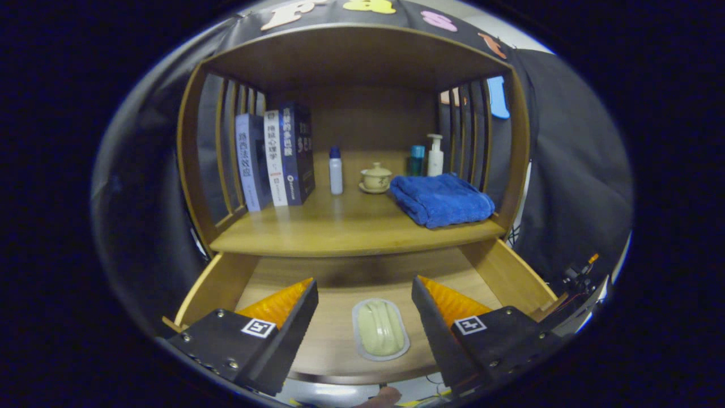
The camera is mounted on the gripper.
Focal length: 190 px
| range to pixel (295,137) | 34 cm |
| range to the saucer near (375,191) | 47 cm |
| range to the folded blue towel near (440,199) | 30 cm |
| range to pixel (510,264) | 24 cm |
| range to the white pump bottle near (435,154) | 48 cm |
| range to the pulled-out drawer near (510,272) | 24 cm |
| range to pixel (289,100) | 43 cm |
